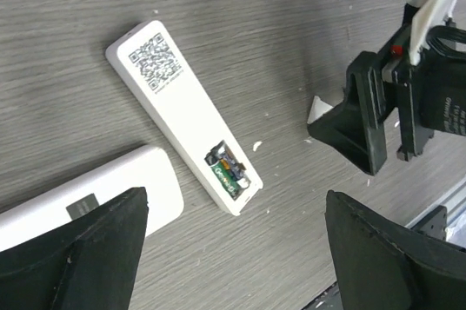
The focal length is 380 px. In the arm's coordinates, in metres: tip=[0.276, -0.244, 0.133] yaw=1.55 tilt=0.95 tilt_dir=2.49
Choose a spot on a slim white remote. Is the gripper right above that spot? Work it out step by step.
Slim white remote: pixel (177, 108)
Going straight down, the gripper lands at: (126, 158)
Error right in the picture ≈ 0.031 m
Error up in the picture ≈ 0.030 m
Picture right, in the arm's axes = (cos(yaw), sin(yaw)) = (cos(1.55), sin(1.55)) = (0.021, 1.000)
Picture up, in the arm's axes = (-sin(yaw), cos(yaw)) = (-1.000, 0.021)
Move = error right × picture right + error up × picture up = 0.031 × (0.021, 1.000) + 0.030 × (-1.000, 0.021) = (-0.029, 0.032) m
Target = tip + move = (0.276, -0.244) + (-0.029, 0.032) = (0.247, -0.212) m
Distance to move = √((-0.029)² + 0.032²) = 0.043 m
Lined up (within 0.02 m)? 0.043 ≥ 0.02, so no
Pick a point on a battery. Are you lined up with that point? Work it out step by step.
Battery: pixel (232, 168)
Going straight down, the gripper lands at: (126, 158)
Error right in the picture ≈ 0.078 m
Error up in the picture ≈ -0.015 m
Picture right, in the arm's axes = (cos(yaw), sin(yaw)) = (cos(1.55), sin(1.55)) = (0.021, 1.000)
Picture up, in the arm's axes = (-sin(yaw), cos(yaw)) = (-1.000, 0.021)
Move = error right × picture right + error up × picture up = 0.078 × (0.021, 1.000) + (-0.015) × (-1.000, 0.021) = (0.017, 0.078) m
Target = tip + move = (0.276, -0.244) + (0.017, 0.078) = (0.293, -0.166) m
Distance to move = √(0.017² + 0.078²) = 0.080 m
Lined up (within 0.02 m)? 0.080 ≥ 0.02, so no
